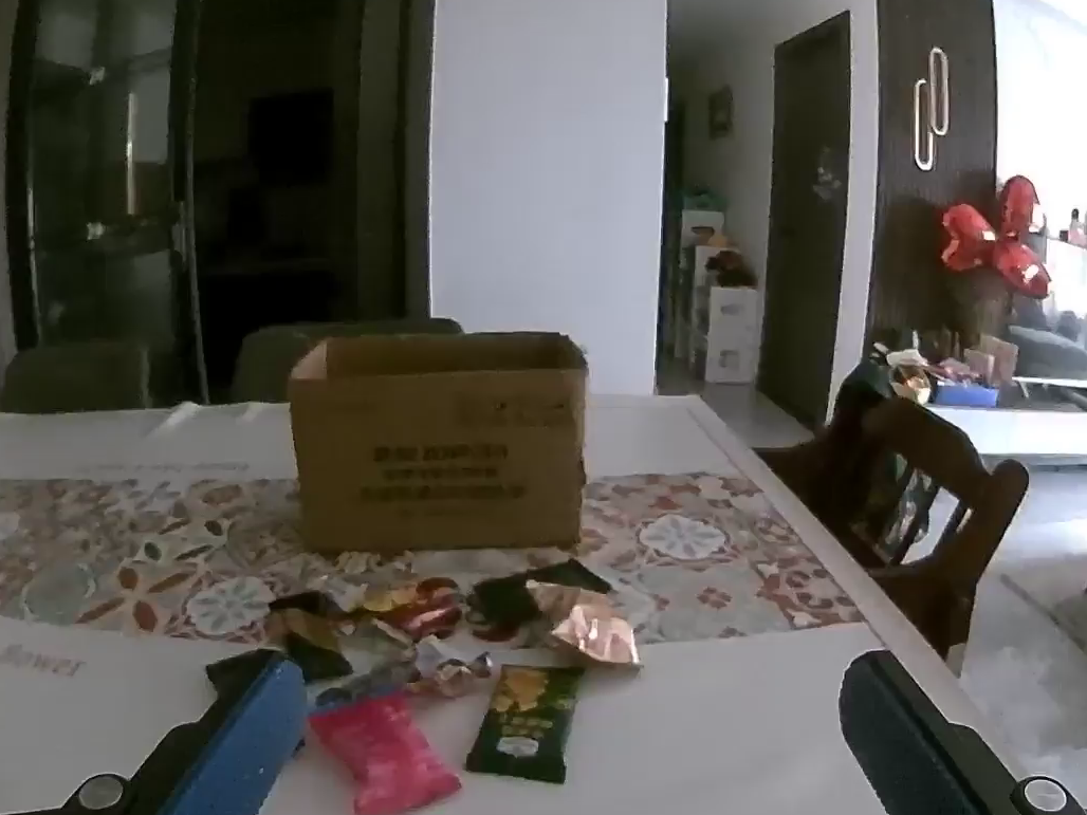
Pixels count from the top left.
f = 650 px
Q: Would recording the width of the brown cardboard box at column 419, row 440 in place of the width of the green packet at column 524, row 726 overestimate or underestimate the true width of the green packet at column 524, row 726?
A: overestimate
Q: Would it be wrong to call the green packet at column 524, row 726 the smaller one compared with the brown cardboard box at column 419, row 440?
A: no
